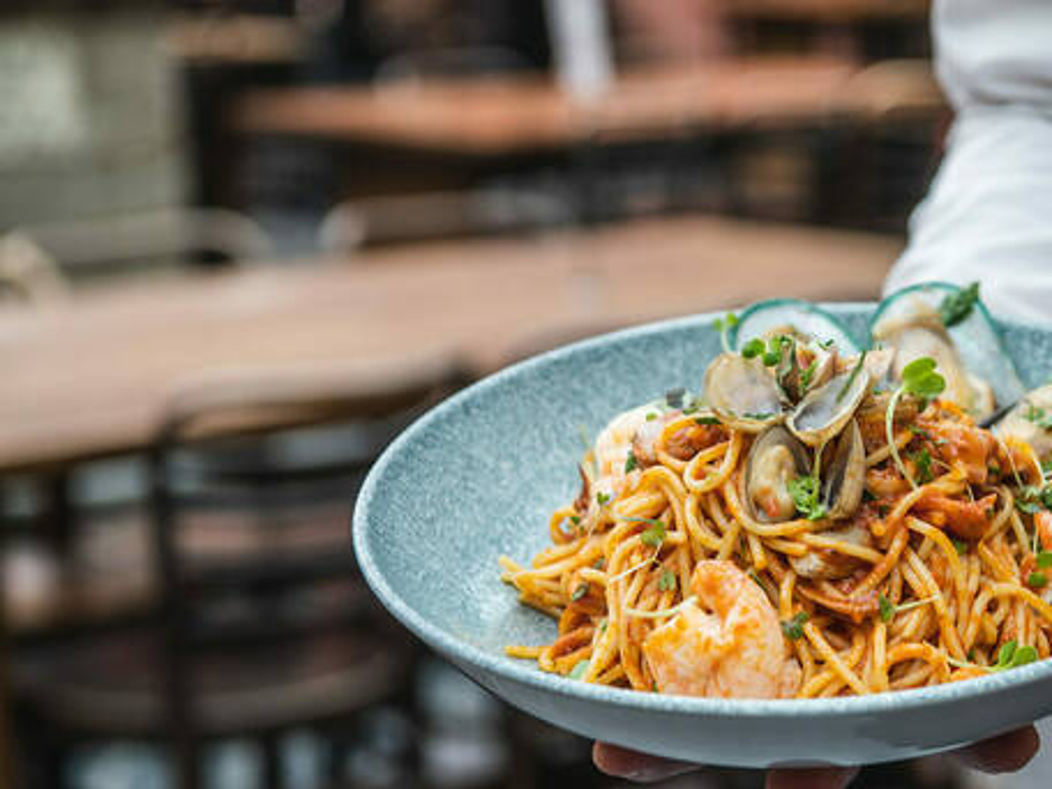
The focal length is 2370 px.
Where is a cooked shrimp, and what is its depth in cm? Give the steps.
Pixel: (723, 640)
Edges: (665, 621), (799, 670)
Size in pixels = sqrt((799 - 665)^2 + (670 - 621)^2) = 143 px
Real size ≈ 3.9 cm
Depth = focal length * real size / size in pixels = 2370 * 3.9 / 143 = 64.6 cm
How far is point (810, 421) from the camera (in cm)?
69.1
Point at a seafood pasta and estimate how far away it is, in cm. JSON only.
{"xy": [829, 524], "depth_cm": 70.2}
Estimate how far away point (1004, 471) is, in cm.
72.0
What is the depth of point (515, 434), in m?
0.741
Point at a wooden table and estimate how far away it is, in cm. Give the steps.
Pixel: (568, 114)
Edges: (236, 121), (935, 93)
Size in pixels = sqrt((935 - 236)^2 + (121 - 93)^2) = 700 px
Real size ≈ 115.8 cm
Depth = focal length * real size / size in pixels = 2370 * 115.8 / 700 = 392.1 cm
